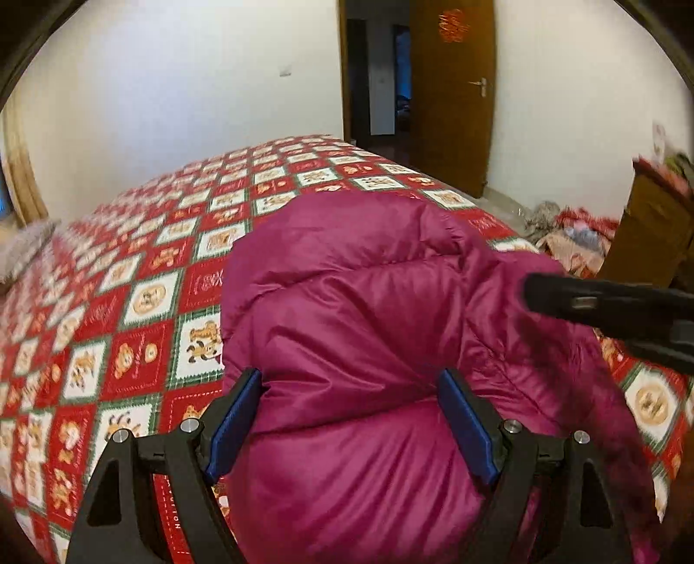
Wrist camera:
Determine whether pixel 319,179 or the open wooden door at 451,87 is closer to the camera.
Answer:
pixel 319,179
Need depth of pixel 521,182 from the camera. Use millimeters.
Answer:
1527 mm
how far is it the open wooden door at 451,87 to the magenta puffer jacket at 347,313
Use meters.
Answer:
2.411 m
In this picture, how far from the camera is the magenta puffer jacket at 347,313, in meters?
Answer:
0.111 m
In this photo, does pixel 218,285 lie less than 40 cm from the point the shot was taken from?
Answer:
yes
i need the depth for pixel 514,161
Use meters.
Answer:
1.501 m
